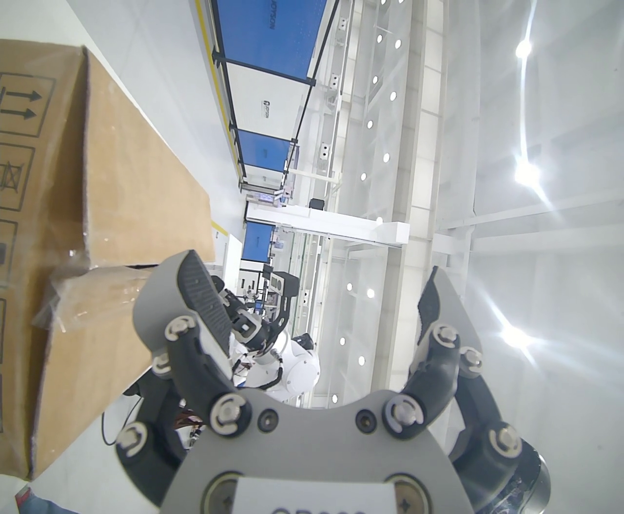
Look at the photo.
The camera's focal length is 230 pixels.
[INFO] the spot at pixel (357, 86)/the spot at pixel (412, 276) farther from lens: The spot at pixel (357, 86).
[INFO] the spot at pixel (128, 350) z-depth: 0.7 feet.
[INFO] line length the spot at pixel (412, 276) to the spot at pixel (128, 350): 16.9 feet.
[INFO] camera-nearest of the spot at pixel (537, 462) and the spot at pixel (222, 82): The spot at pixel (537, 462).
